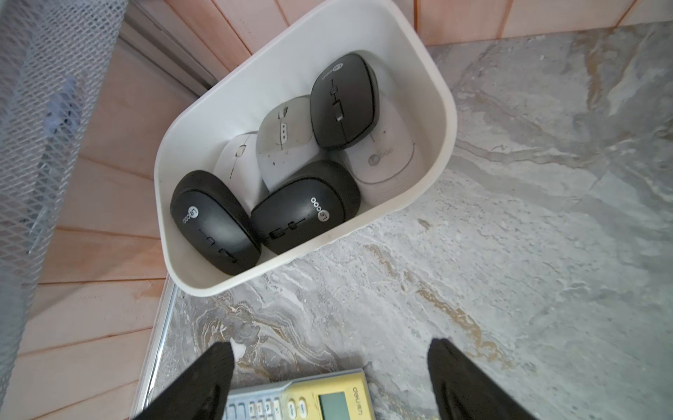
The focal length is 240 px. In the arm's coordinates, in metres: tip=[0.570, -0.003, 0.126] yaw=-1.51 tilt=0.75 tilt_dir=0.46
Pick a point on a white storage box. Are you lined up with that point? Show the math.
White storage box: pixel (448, 109)
Spot straight below the gripper: (376, 305)
Gap right in the picture ≈ 0.060 m
Gap up in the picture ≈ 0.115 m
Picture right, in the arm's axes = (cos(yaw), sin(yaw)) = (cos(-1.51), sin(-1.51)) = (0.061, -0.998)
Picture up, in the arm's axes = (-sin(yaw), cos(yaw)) = (0.998, 0.061)
Move = gap right × picture right + gap up × picture up = 0.060 × (0.061, -0.998) + 0.115 × (0.998, 0.061) = (0.118, -0.053) m
Goal = tip + move = (0.570, -0.003) + (0.118, -0.053) = (0.688, -0.056) m
Distance to move = √(0.118² + (-0.053)²) = 0.129 m
Lined up (within 0.02 m)? 0.129 ≥ 0.02, so no
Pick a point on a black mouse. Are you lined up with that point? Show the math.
Black mouse: pixel (306, 208)
Spot straight below the gripper: (376, 305)
Gap right in the picture ≈ -0.044 m
Gap up in the picture ≈ 0.073 m
Picture right, in the arm's axes = (cos(yaw), sin(yaw)) = (cos(-1.51), sin(-1.51)) = (0.061, -0.998)
Picture up, in the arm's axes = (-sin(yaw), cos(yaw)) = (0.998, 0.061)
Move = gap right × picture right + gap up × picture up = -0.044 × (0.061, -0.998) + 0.073 × (0.998, 0.061) = (0.070, 0.048) m
Goal = tip + move = (0.570, -0.003) + (0.070, 0.048) = (0.640, 0.045) m
Distance to move = √(0.070² + 0.048²) = 0.085 m
Lined up (within 0.02 m)? 0.085 ≥ 0.02, so no
